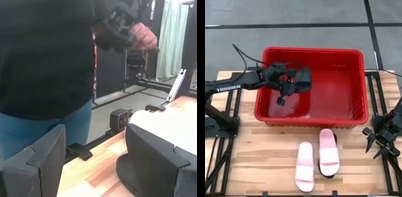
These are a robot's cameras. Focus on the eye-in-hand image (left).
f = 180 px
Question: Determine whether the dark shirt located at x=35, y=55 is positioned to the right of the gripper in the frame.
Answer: No.

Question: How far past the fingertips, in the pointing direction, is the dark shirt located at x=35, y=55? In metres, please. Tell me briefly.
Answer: 0.370 m ahead.

